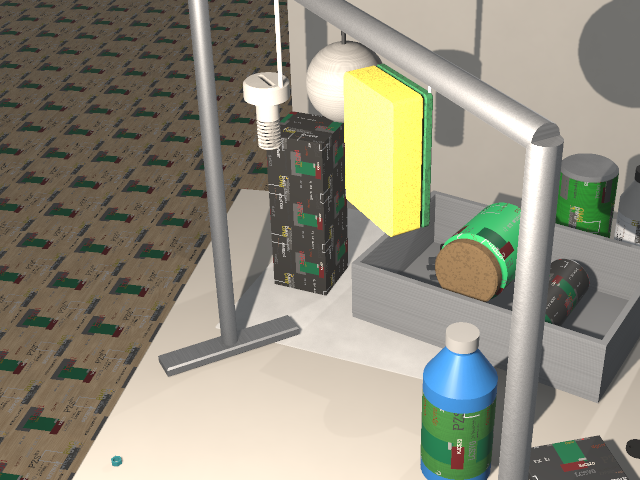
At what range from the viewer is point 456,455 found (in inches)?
37.06

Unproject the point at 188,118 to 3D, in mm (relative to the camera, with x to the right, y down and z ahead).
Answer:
(-497, -459, 3862)

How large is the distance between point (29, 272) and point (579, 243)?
2.110 metres

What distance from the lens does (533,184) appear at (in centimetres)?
52.5

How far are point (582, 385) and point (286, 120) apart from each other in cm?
44.6

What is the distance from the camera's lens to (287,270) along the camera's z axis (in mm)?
1250

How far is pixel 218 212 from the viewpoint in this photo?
105.6 cm

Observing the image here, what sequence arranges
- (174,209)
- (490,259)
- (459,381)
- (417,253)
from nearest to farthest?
(459,381) → (490,259) → (417,253) → (174,209)

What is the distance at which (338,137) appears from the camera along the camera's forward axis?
3.871ft

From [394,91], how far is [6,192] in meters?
2.994

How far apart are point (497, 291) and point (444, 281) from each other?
0.060 meters

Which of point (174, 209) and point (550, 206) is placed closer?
point (550, 206)

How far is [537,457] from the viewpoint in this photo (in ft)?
3.155

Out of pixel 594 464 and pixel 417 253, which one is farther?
pixel 417 253

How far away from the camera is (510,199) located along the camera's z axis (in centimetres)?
180.3

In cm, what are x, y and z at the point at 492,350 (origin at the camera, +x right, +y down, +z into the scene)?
(18.8, 12.0, 111.0)

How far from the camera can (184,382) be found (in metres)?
1.114
